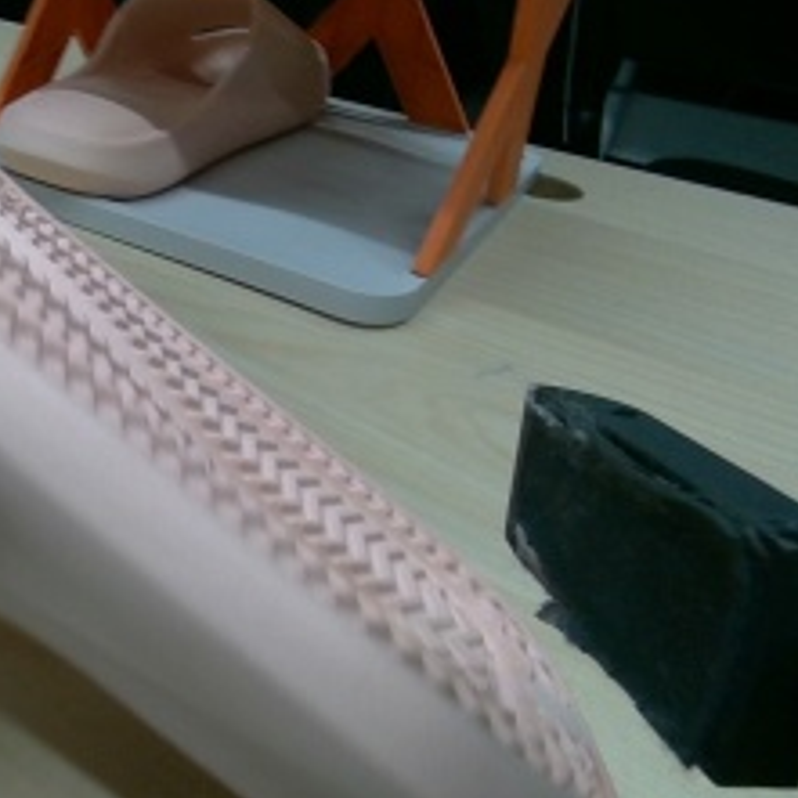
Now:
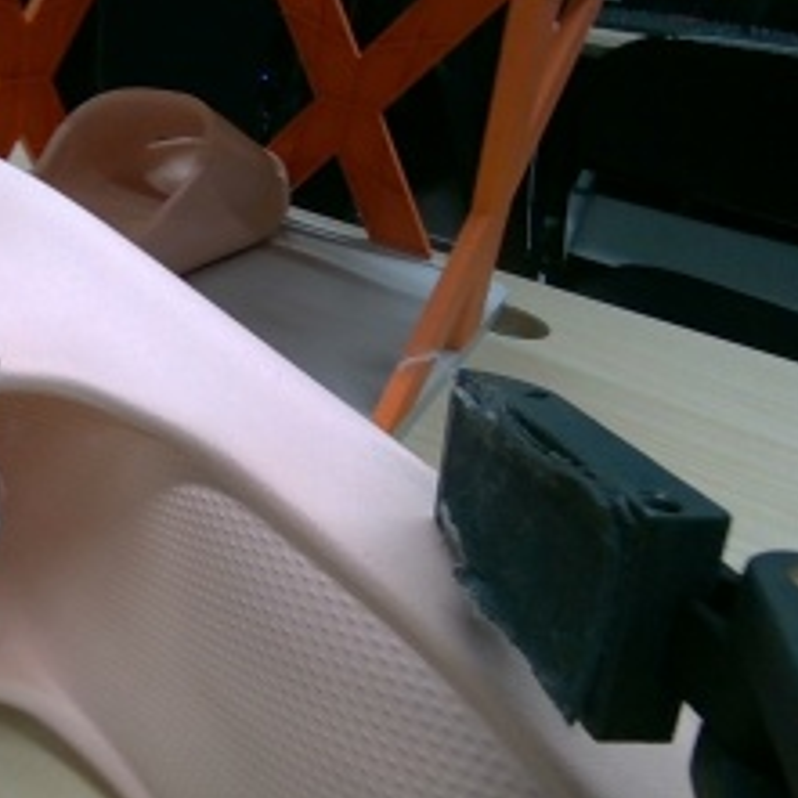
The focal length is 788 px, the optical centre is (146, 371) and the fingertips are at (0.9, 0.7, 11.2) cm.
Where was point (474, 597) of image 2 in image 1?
[518, 241]
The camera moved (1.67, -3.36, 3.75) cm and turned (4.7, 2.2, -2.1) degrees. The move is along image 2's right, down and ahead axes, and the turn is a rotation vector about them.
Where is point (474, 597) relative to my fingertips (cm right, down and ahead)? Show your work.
Same point in image 1: (518, 241)
Lens distortion: small
Without the rotation = (518, 241) rotated by (-4.7, -2.2, 2.1) degrees = (482, 321)
Parallax in y = 321 - 597 = -276 px
Pixels from centre = 321 - 371 = -50 px
Depth = (focal length × move down - pixels from centre × move ahead) / parallax = (788 × (-3.36) - (-50) × 3.75) / (-276) = (-2647.68 - (-187.5)) / (-276) = -2460.18 / (-276) = 8.9 cm
Right of the camera = (x - centre x) × depth / focal length = (474 - 146) × 8.9 / 788 = 3.7 cm
Down from the camera = (y - centre y) × depth / focal length = (597 - 371) × 8.9 / 788 = 2.6 cm
Offset = (right, down, depth) - fingertips = (3.7, 2.6, 8.9) - (0.9, 0.7, 11.2) = (2.8, 1.9, -2.3) cm
If I closed now, would that point be between the fingertips? maybe
